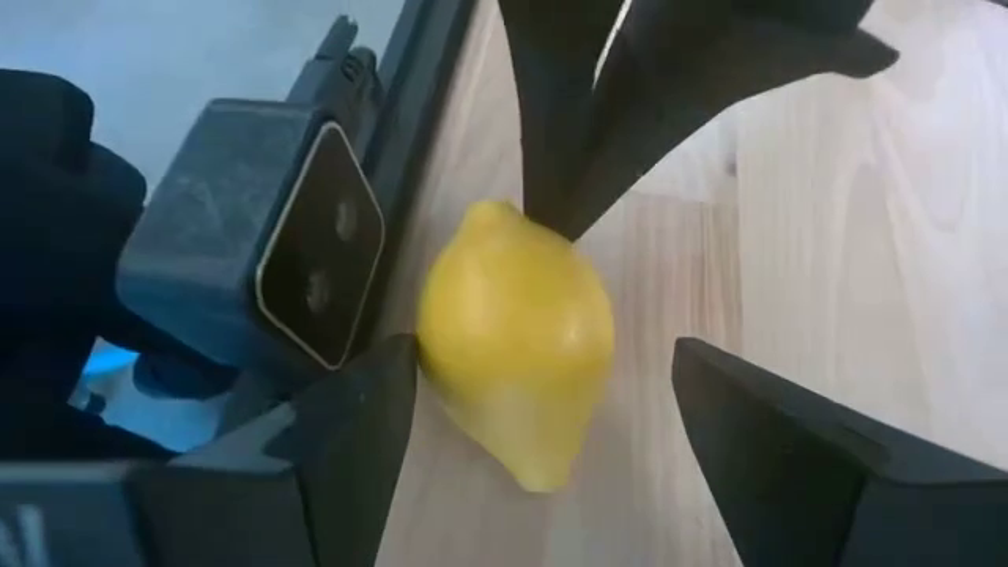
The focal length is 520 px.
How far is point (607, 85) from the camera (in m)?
0.089
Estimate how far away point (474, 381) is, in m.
0.100
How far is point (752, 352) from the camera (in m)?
0.128
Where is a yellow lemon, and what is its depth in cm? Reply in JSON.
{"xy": [515, 312], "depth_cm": 9.8}
